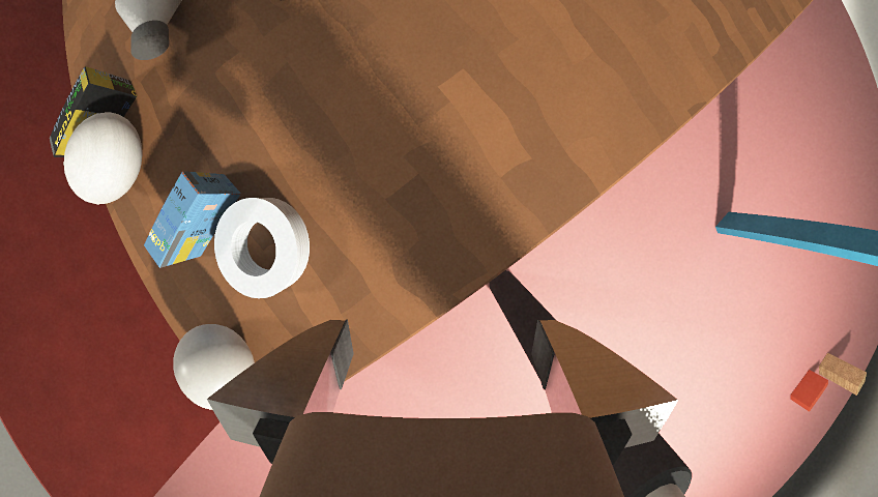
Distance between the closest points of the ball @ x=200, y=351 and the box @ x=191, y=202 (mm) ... 42
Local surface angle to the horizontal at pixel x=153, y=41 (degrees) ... 90
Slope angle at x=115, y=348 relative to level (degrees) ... 90
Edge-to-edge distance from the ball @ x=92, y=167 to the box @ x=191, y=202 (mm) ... 56
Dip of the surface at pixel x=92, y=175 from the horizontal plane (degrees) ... 49
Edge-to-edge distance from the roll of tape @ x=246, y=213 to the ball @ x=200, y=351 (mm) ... 28
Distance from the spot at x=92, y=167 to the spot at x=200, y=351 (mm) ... 141
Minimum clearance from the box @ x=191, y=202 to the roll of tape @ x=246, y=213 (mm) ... 7
